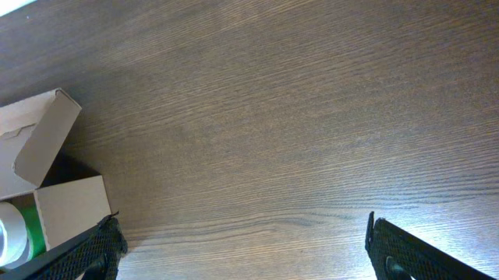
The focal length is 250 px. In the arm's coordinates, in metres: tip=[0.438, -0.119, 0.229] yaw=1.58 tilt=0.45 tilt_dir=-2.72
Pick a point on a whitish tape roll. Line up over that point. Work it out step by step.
Whitish tape roll: at (14, 233)
Going straight down, the gripper lands at: (283, 163)
Offset right in the picture ≈ -0.356 m
Offset up in the picture ≈ -0.100 m
Picture right, in the arm's axes = (cos(yaw), sin(yaw)) = (cos(1.58), sin(1.58)) = (-0.009, 1.000)
Picture up, in the arm's axes = (-sin(yaw), cos(yaw)) = (-1.000, -0.009)
Move = offset right * picture right + offset up * picture up = -0.356 * (-0.009, 1.000) + (-0.100) * (-1.000, -0.009) = (0.103, -0.355) m
New position = tip + move = (0.438, -0.119) + (0.103, -0.355) = (0.541, -0.474) m
Length of the move = sqrt(0.103^2 + (-0.355)^2) = 0.370 m
Lined up before moving (within 0.02 m)? 0.370 >= 0.02, so no
